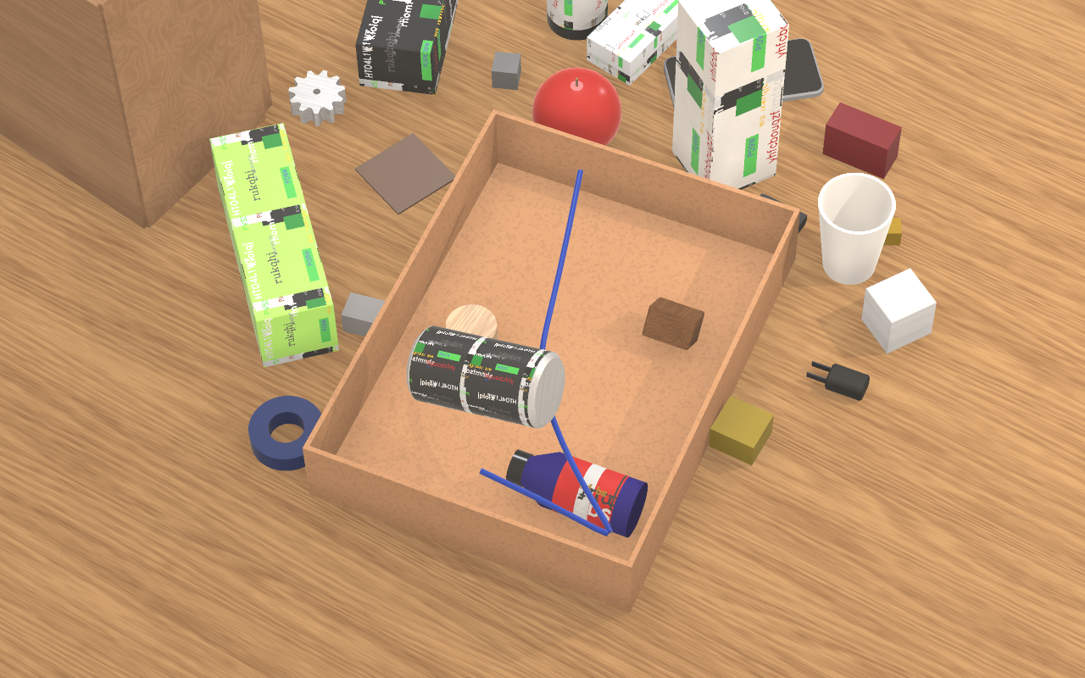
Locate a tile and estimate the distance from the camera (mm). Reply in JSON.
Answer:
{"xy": [405, 174], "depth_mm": 2642}

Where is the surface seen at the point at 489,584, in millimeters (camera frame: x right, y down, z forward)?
(-45, 208, 2393)

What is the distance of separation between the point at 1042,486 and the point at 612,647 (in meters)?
0.405

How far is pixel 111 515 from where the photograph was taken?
7.994 feet

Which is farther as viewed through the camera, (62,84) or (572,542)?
(62,84)

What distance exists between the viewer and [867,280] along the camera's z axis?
2.569 meters

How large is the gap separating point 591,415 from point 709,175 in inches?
10.38

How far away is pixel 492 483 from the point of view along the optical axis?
2.447m

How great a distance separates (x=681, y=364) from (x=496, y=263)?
20.1 cm

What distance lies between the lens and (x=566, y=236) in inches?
97.97

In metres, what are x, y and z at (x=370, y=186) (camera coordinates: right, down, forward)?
(-0.160, -0.143, 2.637)

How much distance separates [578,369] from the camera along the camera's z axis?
2.514 metres

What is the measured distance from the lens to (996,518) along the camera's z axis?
2.424 meters

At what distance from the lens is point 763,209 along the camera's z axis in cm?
253.7

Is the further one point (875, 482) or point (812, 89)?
point (812, 89)

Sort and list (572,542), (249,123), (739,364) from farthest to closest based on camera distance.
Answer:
(249,123) > (739,364) > (572,542)

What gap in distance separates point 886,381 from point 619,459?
252 mm

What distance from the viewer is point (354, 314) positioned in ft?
8.278
